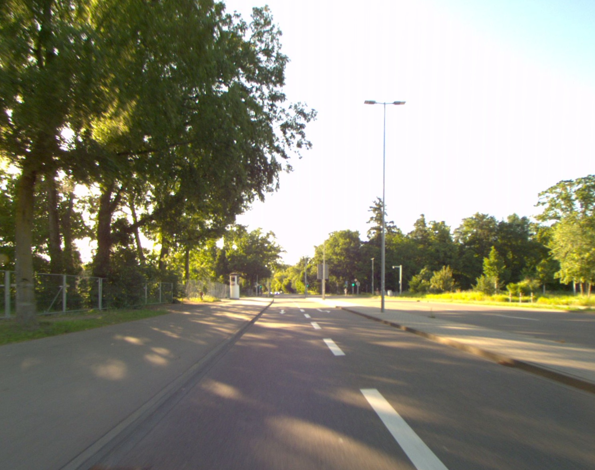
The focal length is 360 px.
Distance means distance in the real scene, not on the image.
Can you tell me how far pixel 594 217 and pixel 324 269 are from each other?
186 ft

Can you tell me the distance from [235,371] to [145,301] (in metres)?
22.3

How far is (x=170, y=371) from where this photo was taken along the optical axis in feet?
22.7

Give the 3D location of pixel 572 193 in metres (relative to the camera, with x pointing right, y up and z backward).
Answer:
(53.47, 7.49, -74.77)

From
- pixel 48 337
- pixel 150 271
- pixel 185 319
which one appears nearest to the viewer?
pixel 48 337

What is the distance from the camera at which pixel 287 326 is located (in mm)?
16217

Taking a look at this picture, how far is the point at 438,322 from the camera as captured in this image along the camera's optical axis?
14580mm

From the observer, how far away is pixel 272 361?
8.39 meters

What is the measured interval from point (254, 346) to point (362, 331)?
4.42 m

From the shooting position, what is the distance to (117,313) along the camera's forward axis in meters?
19.8

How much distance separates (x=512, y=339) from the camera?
9.81m

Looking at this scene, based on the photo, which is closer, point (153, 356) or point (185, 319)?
point (153, 356)

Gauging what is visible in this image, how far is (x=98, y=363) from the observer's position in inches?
287

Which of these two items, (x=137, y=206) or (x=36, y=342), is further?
(x=137, y=206)

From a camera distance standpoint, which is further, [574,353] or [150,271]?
[150,271]

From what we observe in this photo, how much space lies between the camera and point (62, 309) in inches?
781

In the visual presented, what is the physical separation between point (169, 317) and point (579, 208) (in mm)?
88141

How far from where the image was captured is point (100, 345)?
9491 mm

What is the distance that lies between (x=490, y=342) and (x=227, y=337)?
8.01 metres

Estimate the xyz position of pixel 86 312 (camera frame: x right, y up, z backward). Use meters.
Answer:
(-12.17, -4.46, -20.14)

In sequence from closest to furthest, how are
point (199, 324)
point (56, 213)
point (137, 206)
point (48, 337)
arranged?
point (48, 337) < point (137, 206) < point (199, 324) < point (56, 213)

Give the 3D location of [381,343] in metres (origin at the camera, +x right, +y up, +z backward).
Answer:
(2.42, -3.19, -10.32)

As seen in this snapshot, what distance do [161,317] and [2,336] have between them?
9.35 meters
